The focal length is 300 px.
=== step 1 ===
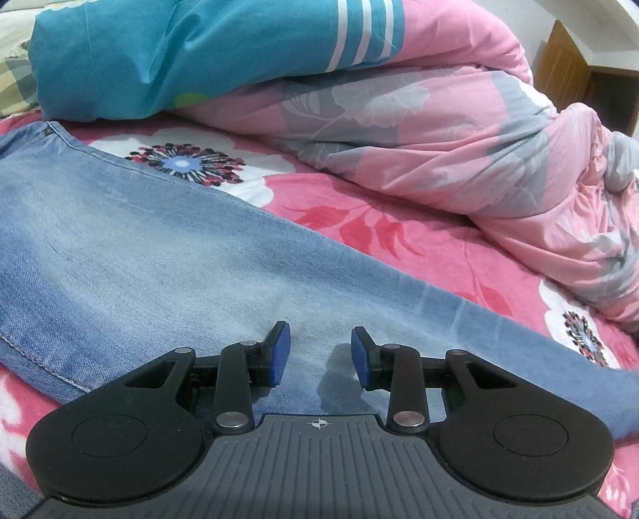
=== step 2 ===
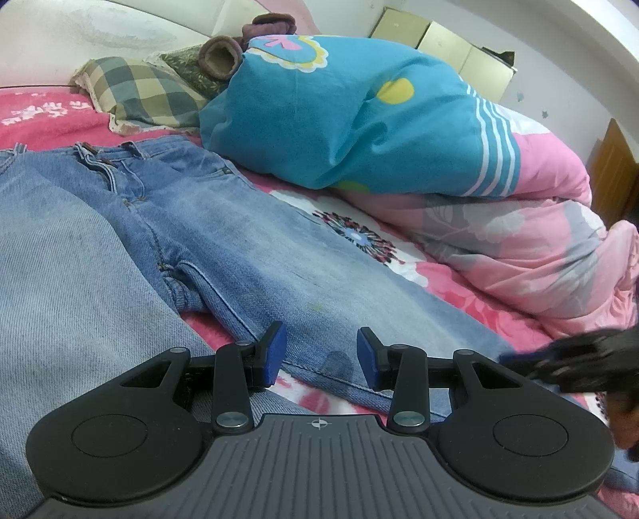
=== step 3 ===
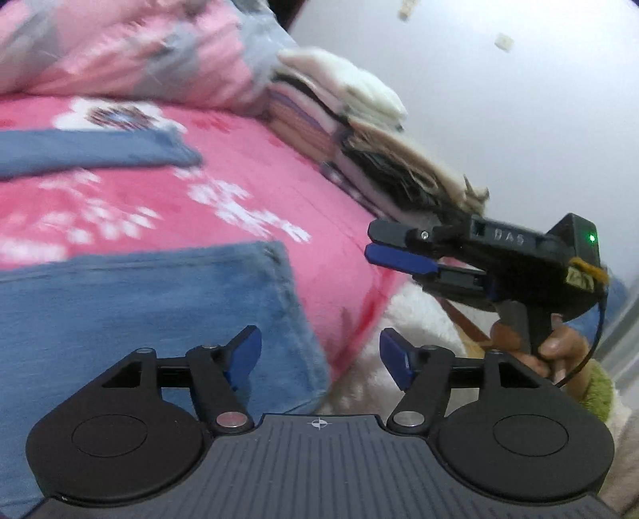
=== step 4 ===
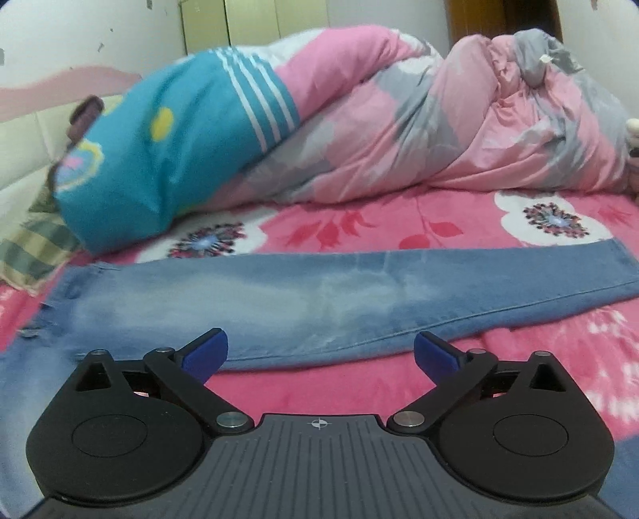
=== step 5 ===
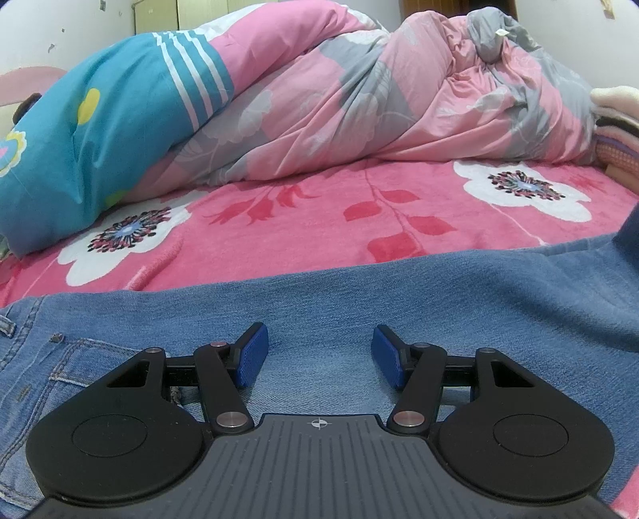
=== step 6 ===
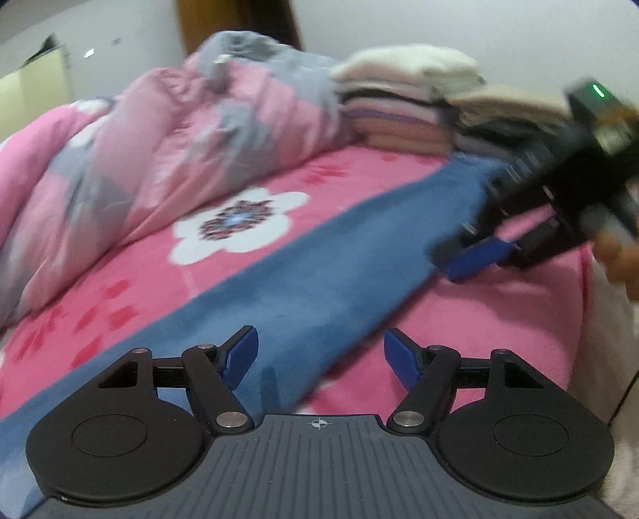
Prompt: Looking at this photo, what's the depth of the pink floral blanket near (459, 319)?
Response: 194 mm

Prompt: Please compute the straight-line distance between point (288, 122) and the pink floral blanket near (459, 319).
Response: 546 mm

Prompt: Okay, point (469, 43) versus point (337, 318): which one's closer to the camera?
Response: Point (337, 318)

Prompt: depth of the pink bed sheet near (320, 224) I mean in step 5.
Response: 303 mm

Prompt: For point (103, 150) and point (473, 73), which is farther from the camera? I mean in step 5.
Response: Point (473, 73)

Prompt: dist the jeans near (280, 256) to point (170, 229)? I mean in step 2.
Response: 77 mm

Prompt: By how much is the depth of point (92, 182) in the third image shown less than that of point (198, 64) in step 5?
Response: 121 mm

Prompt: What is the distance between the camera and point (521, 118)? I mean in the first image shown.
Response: 329 mm

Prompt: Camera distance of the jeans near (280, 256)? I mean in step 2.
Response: 205 mm

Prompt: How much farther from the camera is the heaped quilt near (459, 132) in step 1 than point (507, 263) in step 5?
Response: 150 mm

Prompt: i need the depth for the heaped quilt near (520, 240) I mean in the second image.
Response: 404 mm

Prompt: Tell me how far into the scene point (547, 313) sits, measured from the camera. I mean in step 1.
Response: 309 mm

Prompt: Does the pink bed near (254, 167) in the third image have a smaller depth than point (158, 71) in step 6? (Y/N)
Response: Y

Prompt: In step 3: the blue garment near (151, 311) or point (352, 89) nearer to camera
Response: The blue garment near (151, 311)

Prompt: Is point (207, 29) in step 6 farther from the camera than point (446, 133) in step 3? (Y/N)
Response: Y

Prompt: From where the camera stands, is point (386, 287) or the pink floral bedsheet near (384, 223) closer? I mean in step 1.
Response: Point (386, 287)

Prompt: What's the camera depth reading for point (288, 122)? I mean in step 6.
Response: 588 mm

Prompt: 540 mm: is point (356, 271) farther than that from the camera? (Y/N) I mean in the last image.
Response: N

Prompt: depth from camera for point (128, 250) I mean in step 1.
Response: 146 mm

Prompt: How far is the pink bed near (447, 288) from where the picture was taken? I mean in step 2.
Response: 389 mm

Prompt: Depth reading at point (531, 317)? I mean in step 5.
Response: 139 mm

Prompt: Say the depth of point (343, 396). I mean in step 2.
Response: 138 mm

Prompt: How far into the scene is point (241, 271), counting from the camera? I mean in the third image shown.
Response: 212 mm

